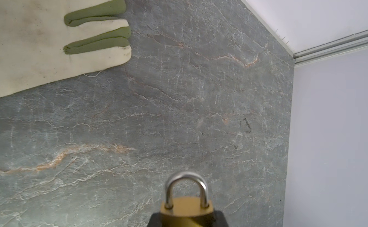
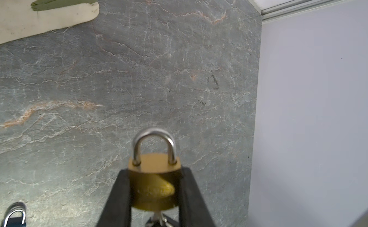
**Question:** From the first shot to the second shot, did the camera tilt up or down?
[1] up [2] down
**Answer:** [2]

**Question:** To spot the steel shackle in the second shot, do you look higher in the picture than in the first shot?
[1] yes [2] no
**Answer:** [1]

